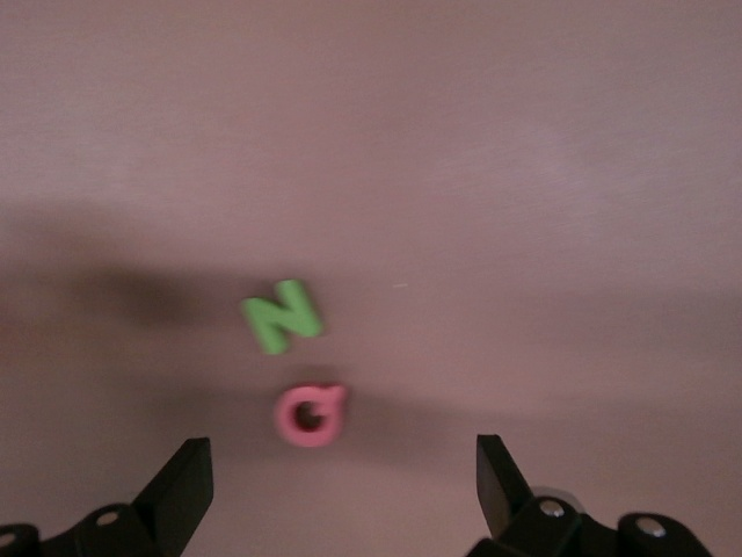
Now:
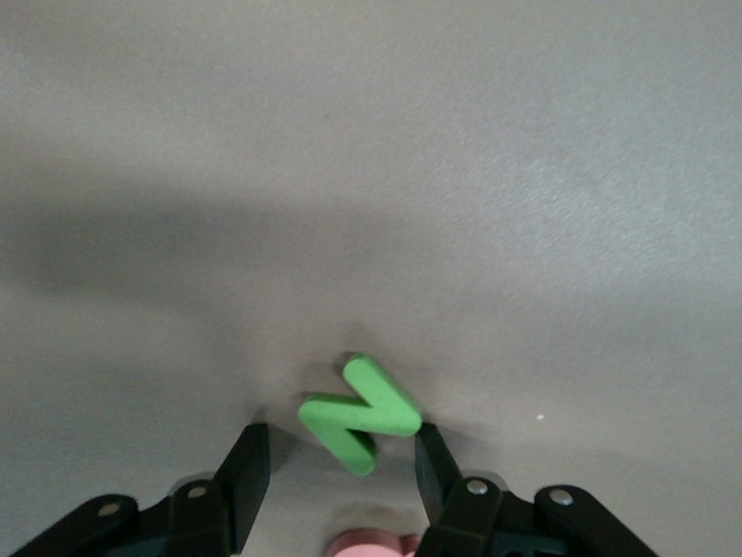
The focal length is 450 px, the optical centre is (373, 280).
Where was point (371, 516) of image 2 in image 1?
[306, 375]
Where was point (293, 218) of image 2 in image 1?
[221, 185]
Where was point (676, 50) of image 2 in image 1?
[435, 40]
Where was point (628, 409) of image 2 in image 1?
[458, 272]
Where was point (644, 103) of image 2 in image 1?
[423, 75]
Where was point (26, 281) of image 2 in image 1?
[62, 255]
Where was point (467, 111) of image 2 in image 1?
[315, 100]
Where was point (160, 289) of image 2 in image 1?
[146, 245]
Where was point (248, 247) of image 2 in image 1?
[197, 209]
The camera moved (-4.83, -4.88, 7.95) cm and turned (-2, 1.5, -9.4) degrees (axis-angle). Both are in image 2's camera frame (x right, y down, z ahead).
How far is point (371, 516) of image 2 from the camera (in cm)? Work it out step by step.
In image 1: (306, 375)
Lens distortion: small
With the camera's turn undone = (306, 375) rotated by (2, -1.5, 9.4) degrees = (281, 346)
Disparity in y = 346 − 516 = -170 px
Pixels from centre = 346 − 280 = 66 px
Depth = (focal length × move down − pixels from centre × move ahead) ÷ disparity = (450 × (-4.88) − 66 × 7.95) ÷ (-170) = (-2196 − 524.7) ÷ (-170) = -2720.7 ÷ (-170) = 16.0 cm
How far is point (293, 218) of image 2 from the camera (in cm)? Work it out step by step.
In image 1: (221, 185)
Lens distortion: small
With the camera's turn undone = (221, 185) rotated by (2, -1.5, 9.4) degrees = (226, 143)
Disparity in y = 143 − 218 = -75 px
Pixels from centre = 143 − 280 = -137 px
Depth = (focal length × move down − pixels from centre × move ahead) ÷ disparity = (450 × (-4.88) − (-137) × 7.95) ÷ (-75) = (-2196 − (-1089.15)) ÷ (-75) = -1106.85 ÷ (-75) = 14.8 cm
